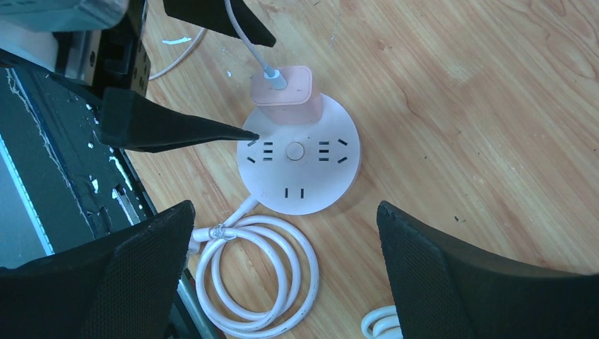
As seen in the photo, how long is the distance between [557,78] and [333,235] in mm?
209

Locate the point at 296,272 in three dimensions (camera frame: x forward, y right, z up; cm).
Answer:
(25.8, 0.0, -8.9)

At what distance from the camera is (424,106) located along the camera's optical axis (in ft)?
0.811

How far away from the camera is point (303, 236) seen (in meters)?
0.260

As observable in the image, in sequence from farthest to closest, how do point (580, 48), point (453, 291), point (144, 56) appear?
point (580, 48)
point (144, 56)
point (453, 291)

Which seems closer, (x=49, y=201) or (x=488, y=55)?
(x=488, y=55)

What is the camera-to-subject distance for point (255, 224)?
10.76 inches

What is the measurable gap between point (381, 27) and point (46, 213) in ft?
1.290

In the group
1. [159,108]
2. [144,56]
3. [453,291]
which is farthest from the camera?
[144,56]

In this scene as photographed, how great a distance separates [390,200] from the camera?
0.249 m

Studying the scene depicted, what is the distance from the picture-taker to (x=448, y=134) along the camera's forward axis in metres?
0.241

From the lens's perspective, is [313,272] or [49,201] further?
[49,201]

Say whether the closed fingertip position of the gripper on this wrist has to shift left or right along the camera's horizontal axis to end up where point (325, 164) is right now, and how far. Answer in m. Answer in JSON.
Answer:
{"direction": "right", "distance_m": 0.028}

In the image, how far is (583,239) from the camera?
216mm

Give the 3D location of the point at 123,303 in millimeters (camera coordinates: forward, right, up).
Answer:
(88, -51, -40)

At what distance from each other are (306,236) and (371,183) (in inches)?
2.84

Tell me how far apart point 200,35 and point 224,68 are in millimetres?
43

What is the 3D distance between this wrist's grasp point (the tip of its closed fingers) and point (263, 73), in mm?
101

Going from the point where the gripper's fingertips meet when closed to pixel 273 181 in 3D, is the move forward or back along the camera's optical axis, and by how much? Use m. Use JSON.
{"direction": "forward", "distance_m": 0.094}

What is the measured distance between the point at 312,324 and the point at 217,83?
23.6 centimetres

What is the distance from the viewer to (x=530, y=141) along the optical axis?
0.747 feet

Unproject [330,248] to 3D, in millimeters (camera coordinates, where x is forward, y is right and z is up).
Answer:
(258, 29, -68)

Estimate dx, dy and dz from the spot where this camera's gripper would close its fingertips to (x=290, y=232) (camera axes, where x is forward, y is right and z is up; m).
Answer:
(0.112, 0.001, -0.035)

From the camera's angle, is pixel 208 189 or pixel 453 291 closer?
pixel 453 291

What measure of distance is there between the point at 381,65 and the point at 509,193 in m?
0.142

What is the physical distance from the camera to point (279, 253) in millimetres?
267

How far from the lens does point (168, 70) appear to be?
0.307 meters
